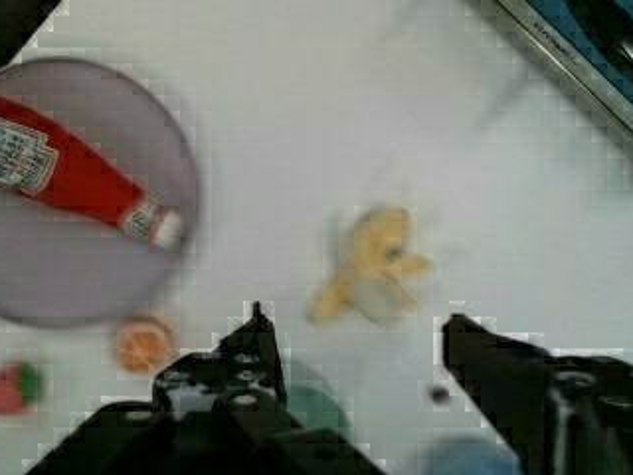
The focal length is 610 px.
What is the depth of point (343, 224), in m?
0.581
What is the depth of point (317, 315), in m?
0.580
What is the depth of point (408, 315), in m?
0.581
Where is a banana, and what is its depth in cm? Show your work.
Position in the image: (376, 262)
Endpoints: (334, 254), (410, 289)
Size in pixels = √((410 - 334)² + (289 - 254)²) = 84 px
Physical size ≈ 7.9 cm
Distance from the camera = focal length × physical size / size in pixels = 610 × 7.9 / 84 = 57.4 cm
